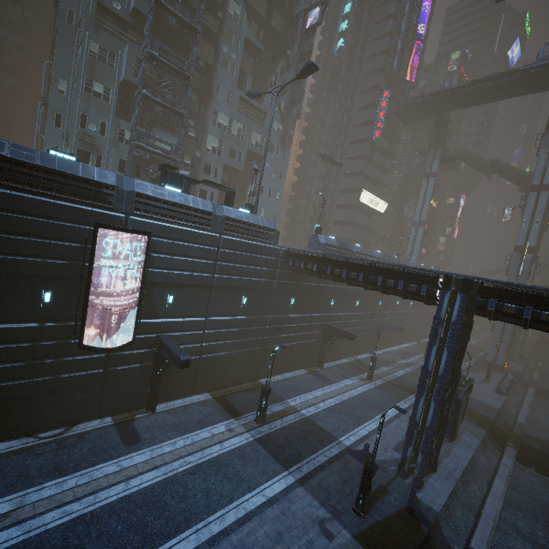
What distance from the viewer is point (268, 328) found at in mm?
24094

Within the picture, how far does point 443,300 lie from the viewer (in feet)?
49.3

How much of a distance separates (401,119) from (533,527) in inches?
2276

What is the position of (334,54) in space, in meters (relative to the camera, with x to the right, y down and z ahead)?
(11.42, -42.16, 52.59)

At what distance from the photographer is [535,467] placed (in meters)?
21.2

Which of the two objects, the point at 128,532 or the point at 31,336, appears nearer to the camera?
the point at 128,532

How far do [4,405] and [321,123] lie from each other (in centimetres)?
5949

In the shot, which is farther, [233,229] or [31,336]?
[233,229]

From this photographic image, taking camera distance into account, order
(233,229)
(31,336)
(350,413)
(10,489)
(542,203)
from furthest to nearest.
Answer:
(542,203) → (350,413) → (233,229) → (31,336) → (10,489)

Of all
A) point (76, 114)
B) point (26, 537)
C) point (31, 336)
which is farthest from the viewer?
point (76, 114)

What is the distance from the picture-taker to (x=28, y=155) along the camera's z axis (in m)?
12.5

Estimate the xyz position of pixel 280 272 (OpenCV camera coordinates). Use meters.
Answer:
(0.56, -0.19, 23.81)

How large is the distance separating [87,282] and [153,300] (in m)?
3.84

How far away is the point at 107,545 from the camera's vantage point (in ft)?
32.5

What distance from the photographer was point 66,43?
80.8ft

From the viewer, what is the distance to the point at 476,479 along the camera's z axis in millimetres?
18109

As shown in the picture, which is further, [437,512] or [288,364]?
[288,364]

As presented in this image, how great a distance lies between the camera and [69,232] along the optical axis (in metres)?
13.4

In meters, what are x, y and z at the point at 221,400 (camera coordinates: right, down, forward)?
(-3.91, 9.31, 20.34)

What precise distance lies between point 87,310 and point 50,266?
8.85 ft

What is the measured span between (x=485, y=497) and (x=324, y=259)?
18038mm

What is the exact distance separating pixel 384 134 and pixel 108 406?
60542mm

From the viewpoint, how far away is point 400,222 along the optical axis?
216ft
